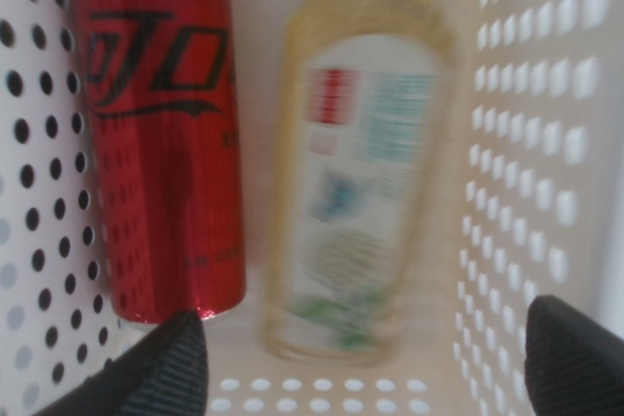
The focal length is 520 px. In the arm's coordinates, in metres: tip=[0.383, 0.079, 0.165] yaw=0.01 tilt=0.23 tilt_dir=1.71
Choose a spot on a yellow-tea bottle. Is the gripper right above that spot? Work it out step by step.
Yellow-tea bottle: pixel (359, 185)
Where the gripper would land: (373, 240)
Error right in the image ≈ -0.005 m
Error up in the image ≈ 0.024 m
Image right, in the arm's axes = (cos(yaw), sin(yaw)) = (cos(0.01), sin(0.01)) = (1.000, 0.010)
Image up, in the arm's axes = (-sin(yaw), cos(yaw)) = (-0.010, 1.000)
Move = error right × image right + error up × image up = -0.005 × (1.000, 0.010) + 0.024 × (-0.010, 1.000) = (-0.005, 0.024) m
Target = tip + move = (0.383, 0.079) + (-0.005, 0.024) = (0.378, 0.103) m
Distance to move = √((-0.005)² + 0.024²) = 0.025 m
Lined up (within 0.02 m)? 0.025 ≥ 0.02, so no
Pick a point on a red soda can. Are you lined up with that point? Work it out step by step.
Red soda can: pixel (162, 151)
Where the gripper would land: (373, 240)
Error right in the image ≈ -0.076 m
Error up in the image ≈ 0.042 m
Image right, in the arm's axes = (cos(yaw), sin(yaw)) = (cos(0.01), sin(0.01)) = (1.000, 0.010)
Image up, in the arm's axes = (-sin(yaw), cos(yaw)) = (-0.010, 1.000)
Move = error right × image right + error up × image up = -0.076 × (1.000, 0.010) + 0.042 × (-0.010, 1.000) = (-0.076, 0.041) m
Target = tip + move = (0.383, 0.079) + (-0.076, 0.041) = (0.307, 0.120) m
Distance to move = √((-0.076)² + 0.041²) = 0.086 m
Lined up (within 0.02 m)? 0.086 ≥ 0.02, so no
